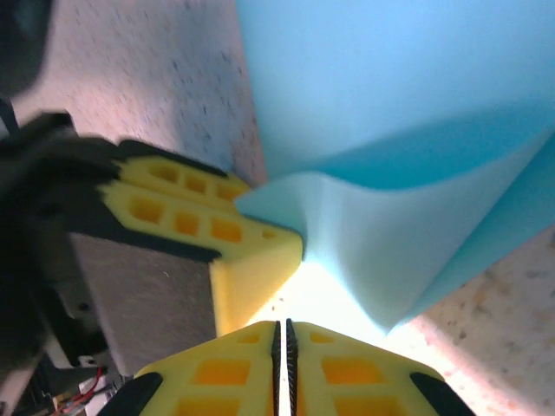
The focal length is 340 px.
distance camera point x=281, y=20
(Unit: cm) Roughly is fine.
11 centimetres
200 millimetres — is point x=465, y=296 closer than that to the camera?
yep
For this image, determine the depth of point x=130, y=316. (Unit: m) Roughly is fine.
0.09 metres
